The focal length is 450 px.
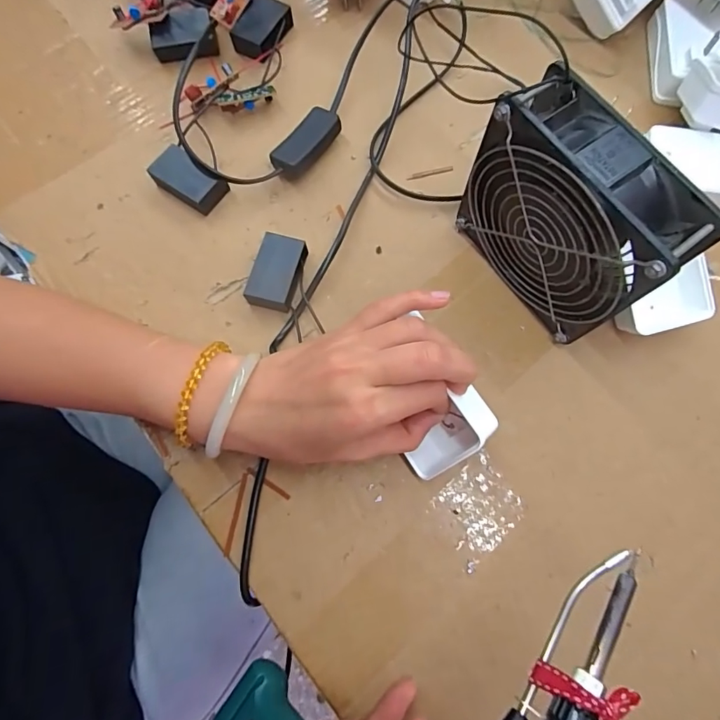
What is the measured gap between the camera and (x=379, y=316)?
9.54 inches

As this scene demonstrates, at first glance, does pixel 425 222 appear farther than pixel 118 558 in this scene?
No

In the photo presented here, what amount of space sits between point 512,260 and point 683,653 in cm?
24.7

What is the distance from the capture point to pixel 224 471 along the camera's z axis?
28.7 cm

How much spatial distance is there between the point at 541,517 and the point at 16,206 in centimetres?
42.3

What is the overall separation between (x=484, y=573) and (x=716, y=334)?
0.23 meters

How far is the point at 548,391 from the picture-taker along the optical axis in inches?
11.61

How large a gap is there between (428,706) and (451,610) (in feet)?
0.15

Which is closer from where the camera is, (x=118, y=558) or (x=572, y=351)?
(x=572, y=351)

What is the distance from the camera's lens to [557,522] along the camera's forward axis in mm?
277

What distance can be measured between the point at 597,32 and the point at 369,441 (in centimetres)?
39.6

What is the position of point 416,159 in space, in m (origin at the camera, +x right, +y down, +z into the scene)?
(0.044, -0.156, 0.340)

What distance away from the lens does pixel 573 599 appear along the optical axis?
0.706 feet

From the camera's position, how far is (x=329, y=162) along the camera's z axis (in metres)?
0.34

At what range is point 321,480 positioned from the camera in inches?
11.25

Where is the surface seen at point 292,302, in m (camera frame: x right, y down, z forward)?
(-0.045, -0.039, 0.308)

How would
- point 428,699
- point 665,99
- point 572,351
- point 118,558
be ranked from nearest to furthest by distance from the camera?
1. point 428,699
2. point 572,351
3. point 665,99
4. point 118,558

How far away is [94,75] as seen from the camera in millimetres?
360

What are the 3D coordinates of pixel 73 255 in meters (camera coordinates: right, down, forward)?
(-0.201, -0.074, 0.325)

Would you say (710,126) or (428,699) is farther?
(710,126)

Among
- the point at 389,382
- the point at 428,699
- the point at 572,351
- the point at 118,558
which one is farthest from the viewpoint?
the point at 118,558

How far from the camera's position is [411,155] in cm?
34.2

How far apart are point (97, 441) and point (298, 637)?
0.29 meters
